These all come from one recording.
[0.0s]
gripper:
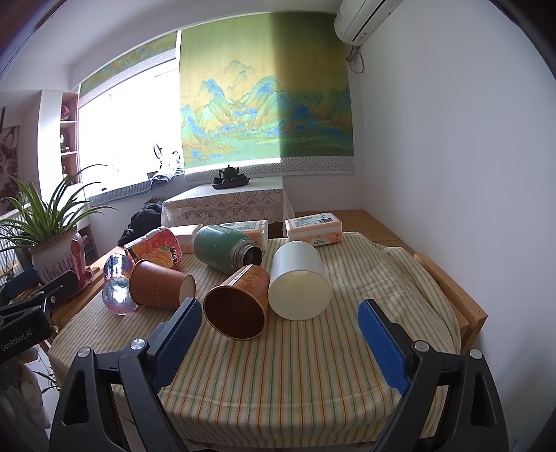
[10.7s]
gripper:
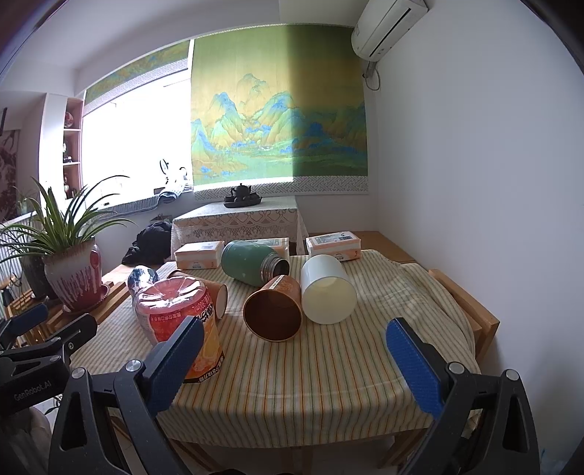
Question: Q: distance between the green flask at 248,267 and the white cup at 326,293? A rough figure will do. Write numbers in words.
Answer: Sixteen centimetres

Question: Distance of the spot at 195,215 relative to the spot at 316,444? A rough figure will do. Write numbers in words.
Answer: One hundred twenty-four centimetres

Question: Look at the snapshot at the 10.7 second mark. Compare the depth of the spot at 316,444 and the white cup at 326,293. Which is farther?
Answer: The white cup at 326,293

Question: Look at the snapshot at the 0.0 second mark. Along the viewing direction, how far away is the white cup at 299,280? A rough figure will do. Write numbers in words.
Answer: Twenty-four centimetres

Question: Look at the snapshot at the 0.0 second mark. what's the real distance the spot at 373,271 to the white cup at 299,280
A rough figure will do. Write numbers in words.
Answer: Seventeen centimetres

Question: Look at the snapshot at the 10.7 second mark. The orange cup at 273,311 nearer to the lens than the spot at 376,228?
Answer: Yes

